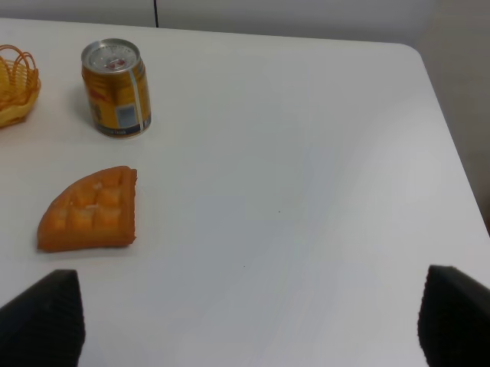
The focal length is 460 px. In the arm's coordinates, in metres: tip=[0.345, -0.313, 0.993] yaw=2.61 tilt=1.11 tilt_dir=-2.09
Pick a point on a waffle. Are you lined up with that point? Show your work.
Waffle: at (96, 212)
Spot straight below the gripper: below the picture
Gap right in the picture ≈ -0.143 m
Gap up in the picture ≈ 0.204 m
Picture right, in the arm's axes = (cos(yaw), sin(yaw)) = (cos(2.61), sin(2.61)) = (-0.862, 0.507)
Picture up, in the arm's axes = (-sin(yaw), cos(yaw)) = (-0.507, -0.862)
Move = gap right * picture right + gap up * picture up = -0.143 * (-0.862, 0.507) + 0.204 * (-0.507, -0.862) = (0.020, -0.248) m
Target = tip + move = (0.345, -0.313) + (0.020, -0.248) = (0.365, -0.561) m
Length of the move = sqrt(0.020^2 + (-0.248)^2) = 0.249 m
Lined up (within 0.02 m)? 0.249 >= 0.02, so no
